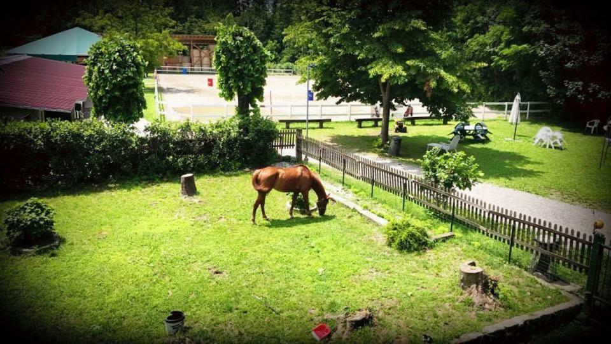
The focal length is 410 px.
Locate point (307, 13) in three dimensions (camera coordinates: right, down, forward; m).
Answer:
(0.11, -7.68, 19.66)

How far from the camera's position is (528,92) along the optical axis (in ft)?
106

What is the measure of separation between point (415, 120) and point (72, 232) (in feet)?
76.0

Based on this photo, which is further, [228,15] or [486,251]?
[228,15]

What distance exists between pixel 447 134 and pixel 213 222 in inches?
676

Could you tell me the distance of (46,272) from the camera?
7766 millimetres

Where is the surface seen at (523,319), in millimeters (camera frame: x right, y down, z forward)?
(3446, 2329, 6422)

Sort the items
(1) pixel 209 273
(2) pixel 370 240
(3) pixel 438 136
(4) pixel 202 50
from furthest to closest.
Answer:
(4) pixel 202 50
(3) pixel 438 136
(2) pixel 370 240
(1) pixel 209 273

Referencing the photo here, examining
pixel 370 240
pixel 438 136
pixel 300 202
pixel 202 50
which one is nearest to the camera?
pixel 370 240

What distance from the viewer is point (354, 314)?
637 cm

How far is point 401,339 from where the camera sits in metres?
6.01

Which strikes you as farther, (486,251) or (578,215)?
(578,215)

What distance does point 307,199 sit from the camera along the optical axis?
10852 millimetres

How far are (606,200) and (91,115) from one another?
57.3 ft

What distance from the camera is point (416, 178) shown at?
11.3 metres

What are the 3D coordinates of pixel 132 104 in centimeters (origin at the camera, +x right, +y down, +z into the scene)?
(-646, -251, 1519)

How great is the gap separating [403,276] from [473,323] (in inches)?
65.0

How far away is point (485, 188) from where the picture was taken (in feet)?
45.5

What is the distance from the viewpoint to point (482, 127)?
73.1 feet

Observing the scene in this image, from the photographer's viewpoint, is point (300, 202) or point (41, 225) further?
point (300, 202)

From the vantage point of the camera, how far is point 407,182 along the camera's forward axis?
1139 cm

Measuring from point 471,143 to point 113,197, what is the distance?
17.6m

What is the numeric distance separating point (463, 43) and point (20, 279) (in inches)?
1514
